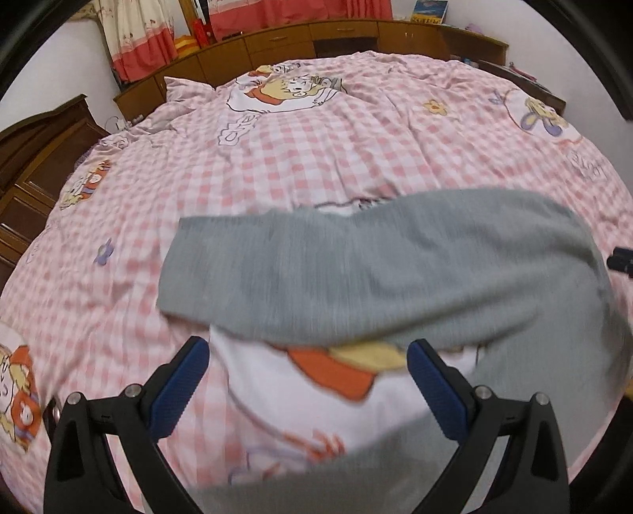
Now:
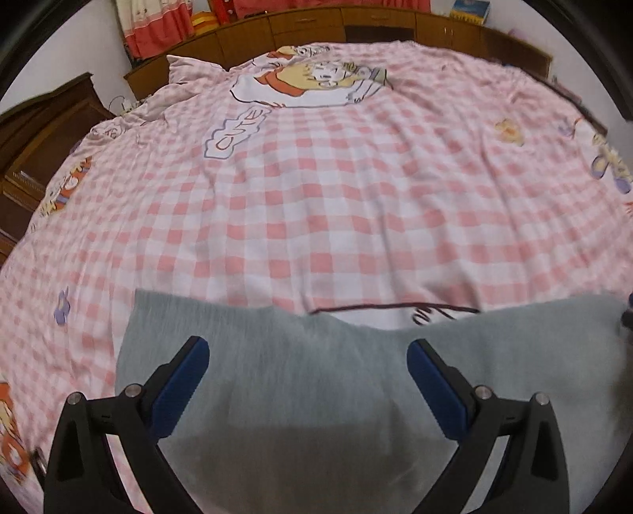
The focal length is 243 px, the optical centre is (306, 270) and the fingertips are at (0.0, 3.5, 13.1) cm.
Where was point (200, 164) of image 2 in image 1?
[215, 150]
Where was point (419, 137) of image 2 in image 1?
[360, 119]
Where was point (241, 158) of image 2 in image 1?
[246, 143]
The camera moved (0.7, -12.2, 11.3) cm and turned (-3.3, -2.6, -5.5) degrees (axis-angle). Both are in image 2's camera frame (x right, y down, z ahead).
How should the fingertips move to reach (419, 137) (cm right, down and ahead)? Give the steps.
Same point in image 1: (360, 119)
Lens distortion: too large to triangulate
Estimated depth ≈ 22.5 cm
Right of the camera ≈ 13.0 cm
Down from the camera ≈ -15.2 cm
From the fingertips = (right, down, depth) − fingertips = (13.0, -15.2, 22.5) − (0.0, 3.5, 13.1) = (13.0, -18.7, 9.4) cm
Between the fingers? no
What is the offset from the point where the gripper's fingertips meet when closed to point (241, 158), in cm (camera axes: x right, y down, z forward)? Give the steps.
Same point in image 1: (246, 143)
Lens distortion: too large to triangulate
Estimated depth ≈ 24.8 cm
Right of the camera ≈ -7.3 cm
Down from the camera ≈ -12.7 cm
From the fingertips = (right, down, depth) − fingertips = (-7.3, -12.7, 24.8) − (0.0, 3.5, 13.1) = (-7.3, -16.2, 11.7) cm
Between the fingers? no
